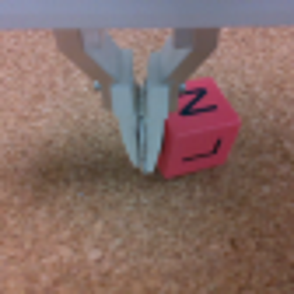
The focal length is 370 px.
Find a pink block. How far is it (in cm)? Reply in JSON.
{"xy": [204, 131], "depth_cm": 16.5}
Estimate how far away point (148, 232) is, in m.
0.177
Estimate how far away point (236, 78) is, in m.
0.238
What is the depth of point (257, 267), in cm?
16.6
